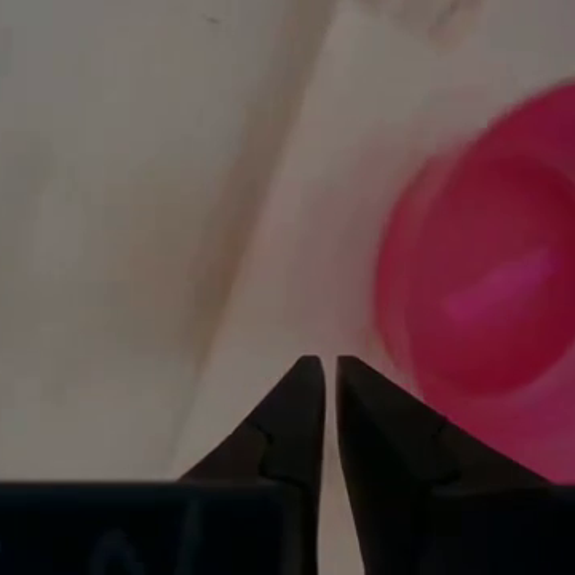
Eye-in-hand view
Quick check: fingertips to the pink-red bowl at column 571, row 273, along the approach axis, how far?
6.1 centimetres
Operator check: the pink-red bowl at column 571, row 273 left or right of TCP?
right
Teleop check: in the wrist view, should I jog up or down to line up with the pink-red bowl at column 571, row 273, and how far?
up: 0.5 centimetres
